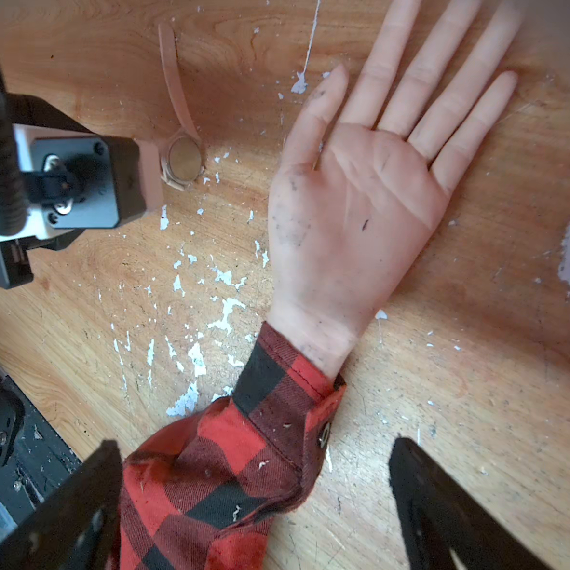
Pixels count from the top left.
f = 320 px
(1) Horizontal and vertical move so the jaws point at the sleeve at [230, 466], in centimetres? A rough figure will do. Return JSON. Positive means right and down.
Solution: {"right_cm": -1, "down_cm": 7}
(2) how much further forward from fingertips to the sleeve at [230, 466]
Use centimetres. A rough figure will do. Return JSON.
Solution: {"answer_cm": 5}
